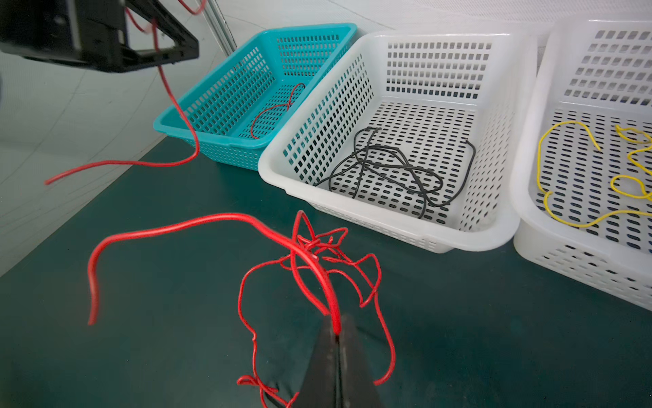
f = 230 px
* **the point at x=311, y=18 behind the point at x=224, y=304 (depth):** 22cm.
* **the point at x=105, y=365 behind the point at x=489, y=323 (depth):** 5cm.
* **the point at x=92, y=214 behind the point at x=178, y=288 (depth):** 13cm.
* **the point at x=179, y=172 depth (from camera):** 48cm.
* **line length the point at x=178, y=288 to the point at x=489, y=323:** 38cm.
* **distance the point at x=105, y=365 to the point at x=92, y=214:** 31cm.
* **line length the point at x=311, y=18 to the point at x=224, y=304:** 56cm.
